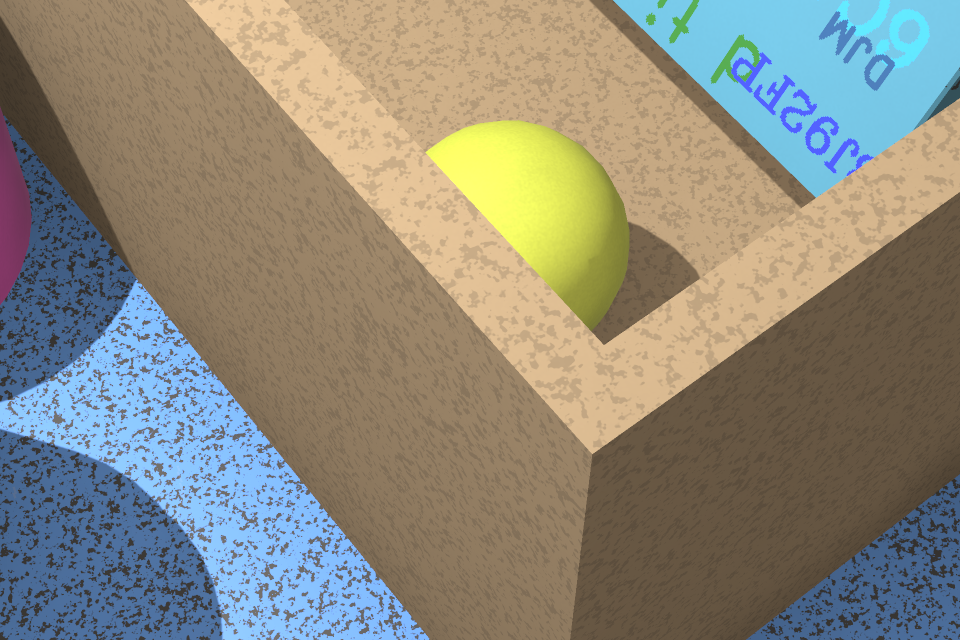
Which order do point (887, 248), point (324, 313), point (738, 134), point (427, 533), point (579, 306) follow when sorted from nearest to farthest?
point (887, 248)
point (324, 313)
point (427, 533)
point (579, 306)
point (738, 134)

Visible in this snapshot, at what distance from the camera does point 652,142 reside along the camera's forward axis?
0.55 meters

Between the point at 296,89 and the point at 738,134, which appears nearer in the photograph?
the point at 296,89

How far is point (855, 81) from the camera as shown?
42.6cm

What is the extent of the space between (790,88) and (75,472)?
0.645ft

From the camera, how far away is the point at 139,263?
0.52 metres

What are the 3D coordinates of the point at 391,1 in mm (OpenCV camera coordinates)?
(-25, -89, 570)

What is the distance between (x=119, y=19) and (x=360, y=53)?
6.49 inches

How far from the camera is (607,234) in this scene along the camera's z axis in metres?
0.48

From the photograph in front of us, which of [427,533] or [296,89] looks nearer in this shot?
[296,89]

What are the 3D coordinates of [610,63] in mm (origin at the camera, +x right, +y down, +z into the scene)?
(36, -70, 560)

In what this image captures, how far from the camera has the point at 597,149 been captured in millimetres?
546

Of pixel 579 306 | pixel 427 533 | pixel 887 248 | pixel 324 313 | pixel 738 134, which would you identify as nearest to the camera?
pixel 887 248

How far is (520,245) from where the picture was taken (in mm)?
464

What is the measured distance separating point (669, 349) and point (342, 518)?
0.583 feet

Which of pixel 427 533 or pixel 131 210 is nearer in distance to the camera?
pixel 427 533

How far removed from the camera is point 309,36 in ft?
1.16

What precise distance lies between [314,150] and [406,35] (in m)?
0.23

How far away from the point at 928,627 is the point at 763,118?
5.12 inches

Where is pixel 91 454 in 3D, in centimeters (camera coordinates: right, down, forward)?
(-9.5, 3.3, 50.3)

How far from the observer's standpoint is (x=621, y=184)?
540 mm

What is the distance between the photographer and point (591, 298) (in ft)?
1.57

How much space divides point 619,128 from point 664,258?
42 millimetres
